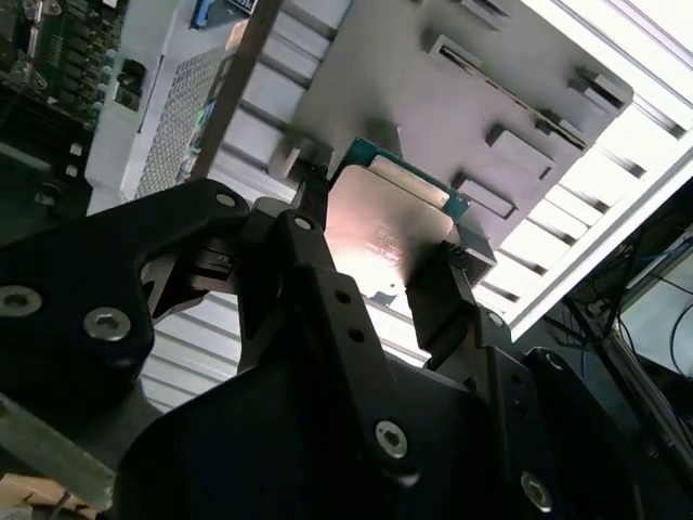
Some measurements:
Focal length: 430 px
estimated depth of point column 467, row 80	32.3 centimeters
point column 467, row 80 / point column 284, row 407 distance	31.6 centimeters
point column 600, row 83 distance from point column 486, row 139	8.5 centimeters
point column 486, row 139 depth estimate	34.5 centimeters
